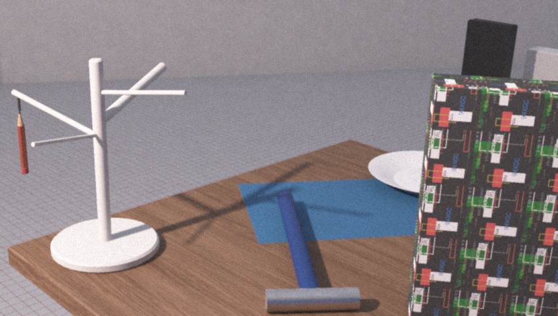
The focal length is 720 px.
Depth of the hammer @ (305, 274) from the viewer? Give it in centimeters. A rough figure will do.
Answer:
About 89 cm.
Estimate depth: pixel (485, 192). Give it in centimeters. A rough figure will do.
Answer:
About 75 cm.
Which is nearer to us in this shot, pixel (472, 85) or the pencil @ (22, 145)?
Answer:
Pixel (472, 85).
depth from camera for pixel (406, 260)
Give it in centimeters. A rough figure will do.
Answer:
About 98 cm.
